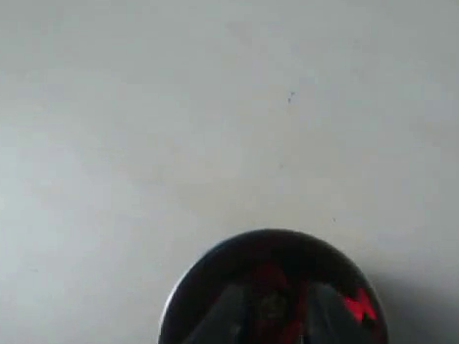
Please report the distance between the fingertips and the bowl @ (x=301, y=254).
36 mm

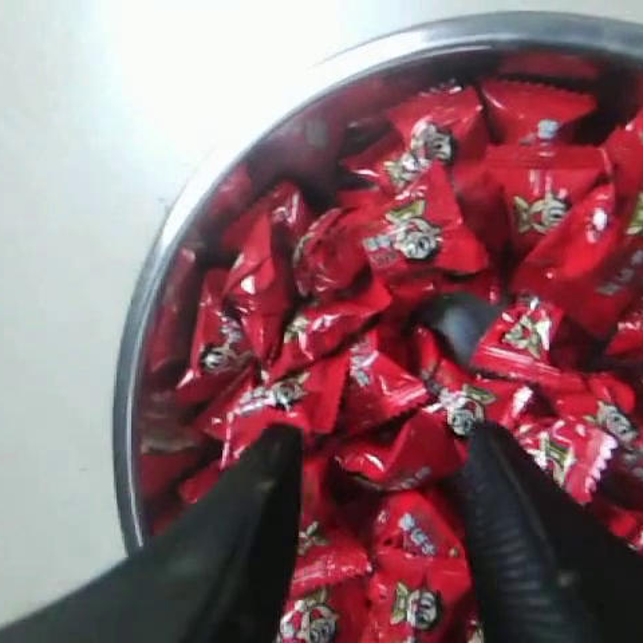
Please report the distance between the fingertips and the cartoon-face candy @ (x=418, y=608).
85 mm

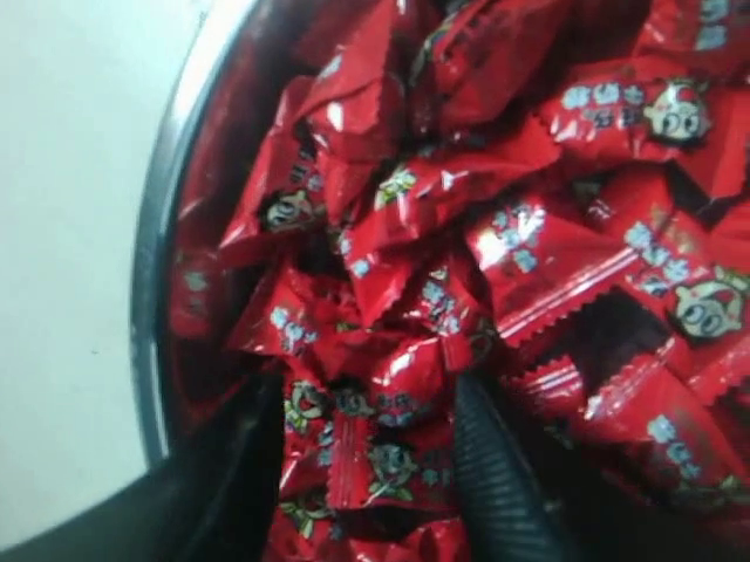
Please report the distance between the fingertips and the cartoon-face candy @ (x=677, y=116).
80 mm

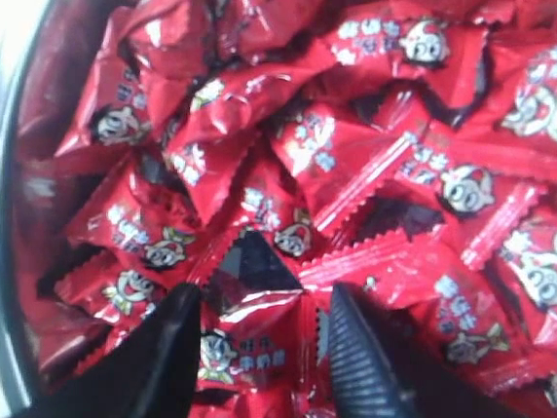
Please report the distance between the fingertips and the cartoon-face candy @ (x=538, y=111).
76 mm

